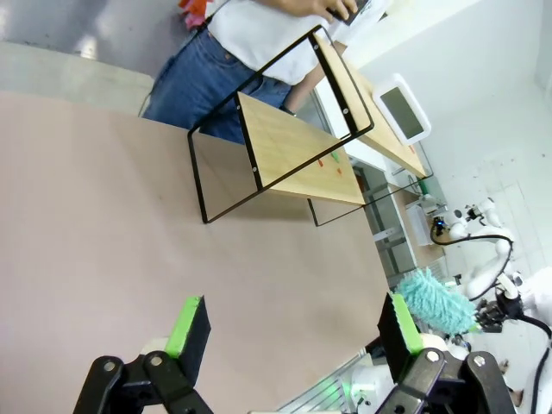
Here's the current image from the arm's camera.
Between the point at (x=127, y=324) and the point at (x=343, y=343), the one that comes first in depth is the point at (x=127, y=324).
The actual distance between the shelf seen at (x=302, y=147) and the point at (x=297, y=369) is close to 19.2 inches.
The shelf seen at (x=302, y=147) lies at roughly 25.6 inches from the camera.
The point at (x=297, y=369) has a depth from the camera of 25.3 inches.
